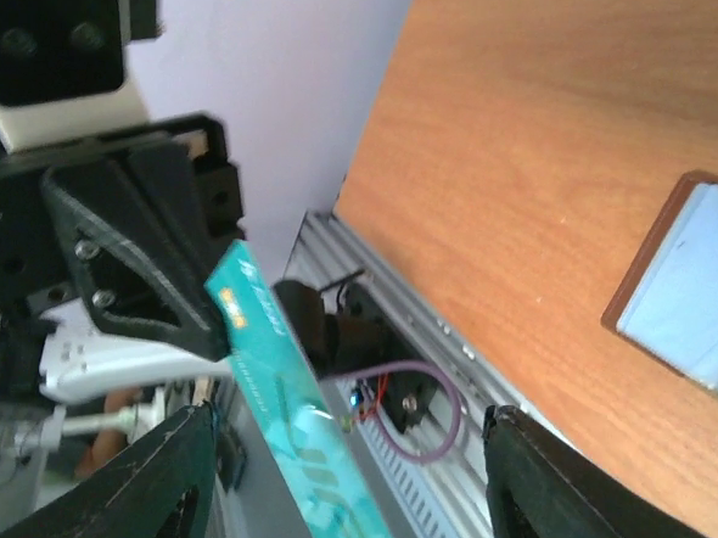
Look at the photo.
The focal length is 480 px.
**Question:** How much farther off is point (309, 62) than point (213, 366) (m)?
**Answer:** Around 0.209m

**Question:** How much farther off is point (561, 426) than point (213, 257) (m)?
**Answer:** Around 0.181m

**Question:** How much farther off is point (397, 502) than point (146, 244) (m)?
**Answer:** Around 0.312m

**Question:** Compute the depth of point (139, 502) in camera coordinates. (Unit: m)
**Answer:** Around 0.064m

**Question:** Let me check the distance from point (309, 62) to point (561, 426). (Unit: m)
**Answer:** Around 0.553m

